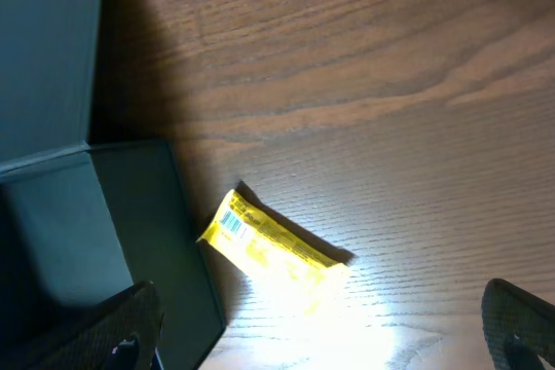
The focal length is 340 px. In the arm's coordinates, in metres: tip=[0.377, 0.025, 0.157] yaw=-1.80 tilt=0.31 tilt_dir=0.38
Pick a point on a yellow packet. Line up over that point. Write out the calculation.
Yellow packet: pixel (282, 262)
Going straight down, the gripper lands at: (357, 191)
Offset right in the image ~ -0.056 m
Offset up in the image ~ -0.056 m
Image right, in the arm's axes = (cos(yaw), sin(yaw)) = (cos(-1.80), sin(-1.80)) = (-0.227, -0.974)
Image up, in the arm's axes = (-sin(yaw), cos(yaw)) = (0.974, -0.227)
Move = offset right * image right + offset up * image up = -0.056 * (-0.227, -0.974) + (-0.056) * (0.974, -0.227) = (-0.042, 0.067) m
New position = tip + move = (0.377, 0.025) + (-0.042, 0.067) = (0.335, 0.092) m
Distance to move = sqrt((-0.042)**2 + 0.067**2) = 0.079 m
Lined up before moving (within 0.02 m)? 0.079 >= 0.02, so no
